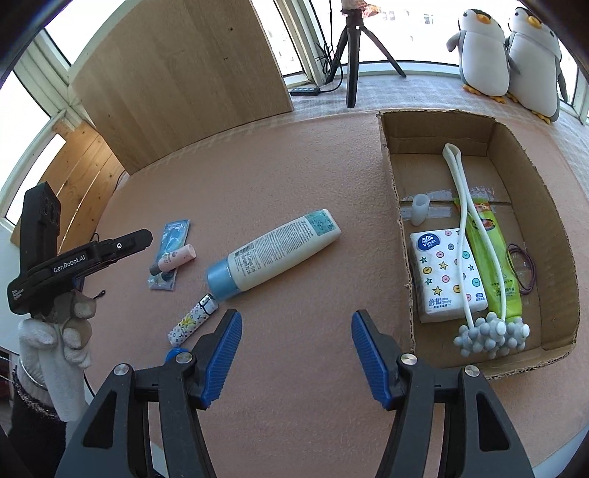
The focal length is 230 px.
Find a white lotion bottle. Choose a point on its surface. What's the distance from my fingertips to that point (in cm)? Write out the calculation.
Where the fingertips would meet: pixel (297, 317), depth: about 12.9 cm
White lotion bottle: pixel (274, 253), depth: about 21.3 cm
Forward = object depth - fingertip depth = 21.3 - 12.9 = 8.4 cm
Right of the fingertips: about -2.1 cm
Down from the fingertips: about -3.8 cm
Total distance = sqrt(forward^2 + right^2 + down^2) = sqrt(8.4^2 + (-2.1)^2 + (-3.8)^2) = 9.5 cm
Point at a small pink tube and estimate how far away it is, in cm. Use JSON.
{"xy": [172, 259], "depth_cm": 26.5}
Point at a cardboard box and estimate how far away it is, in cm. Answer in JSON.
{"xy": [395, 205], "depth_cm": 15.6}
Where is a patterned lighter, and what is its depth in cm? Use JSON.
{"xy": [191, 322], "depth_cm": 23.0}
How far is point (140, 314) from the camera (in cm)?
27.7
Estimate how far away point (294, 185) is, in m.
0.279
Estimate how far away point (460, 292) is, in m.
0.132
